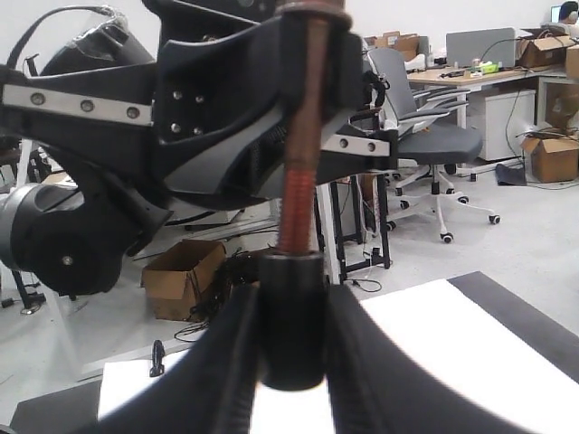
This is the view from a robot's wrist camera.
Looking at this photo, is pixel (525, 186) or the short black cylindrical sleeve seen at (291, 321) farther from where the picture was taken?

pixel (525, 186)

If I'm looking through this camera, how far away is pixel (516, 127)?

3.47m

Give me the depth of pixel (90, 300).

2.48m

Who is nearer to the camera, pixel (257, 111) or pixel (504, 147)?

pixel (257, 111)

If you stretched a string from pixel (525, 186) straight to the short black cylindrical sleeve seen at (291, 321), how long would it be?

3.41m

